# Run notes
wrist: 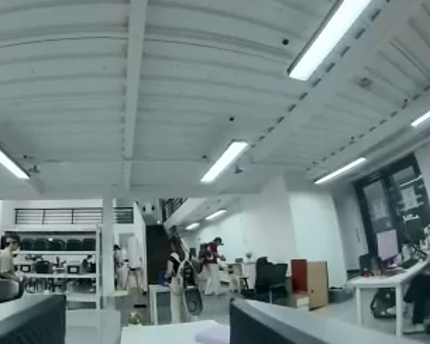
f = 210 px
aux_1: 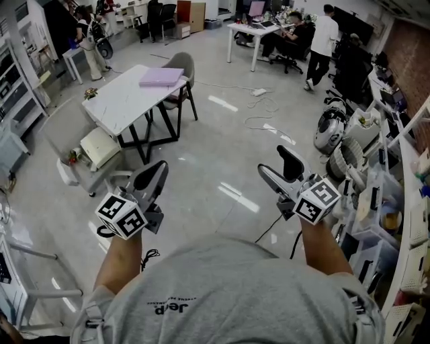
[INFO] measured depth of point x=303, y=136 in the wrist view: 3.65 m
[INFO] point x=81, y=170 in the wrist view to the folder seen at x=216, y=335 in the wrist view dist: 3.55 m
